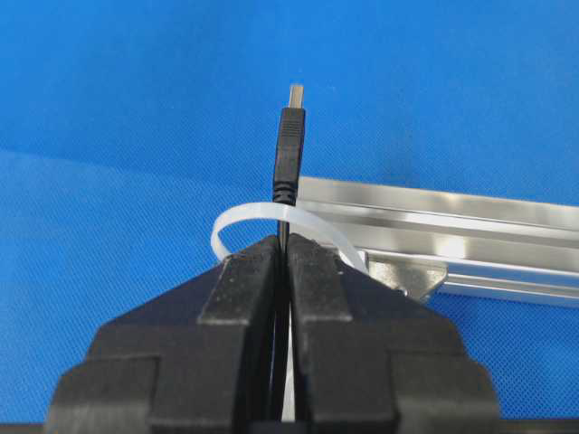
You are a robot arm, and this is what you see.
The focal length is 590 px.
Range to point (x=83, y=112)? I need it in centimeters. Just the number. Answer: 26.8
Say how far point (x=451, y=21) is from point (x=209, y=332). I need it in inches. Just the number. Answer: 10.6
